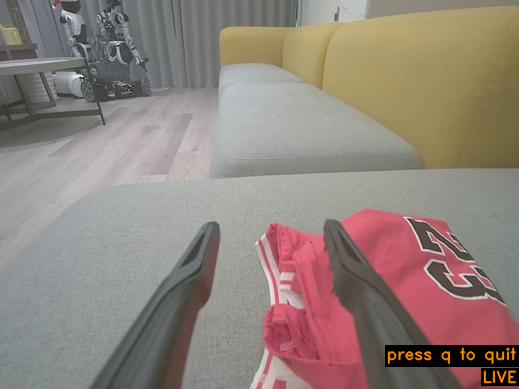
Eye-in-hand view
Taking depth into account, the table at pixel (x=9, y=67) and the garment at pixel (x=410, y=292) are 84.3 inches apart.
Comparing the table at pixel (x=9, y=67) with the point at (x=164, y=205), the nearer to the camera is the point at (x=164, y=205).
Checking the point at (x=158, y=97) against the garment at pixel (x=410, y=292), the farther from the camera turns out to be the point at (x=158, y=97).
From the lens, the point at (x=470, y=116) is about 24.1 inches away.
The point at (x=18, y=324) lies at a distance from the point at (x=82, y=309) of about 2.2 inches.
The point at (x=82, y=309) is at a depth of 9.5 inches.
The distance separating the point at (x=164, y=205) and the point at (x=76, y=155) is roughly 58.8 inches.
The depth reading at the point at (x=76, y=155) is 61.0 inches.
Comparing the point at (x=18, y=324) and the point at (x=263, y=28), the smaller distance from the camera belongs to the point at (x=18, y=324).
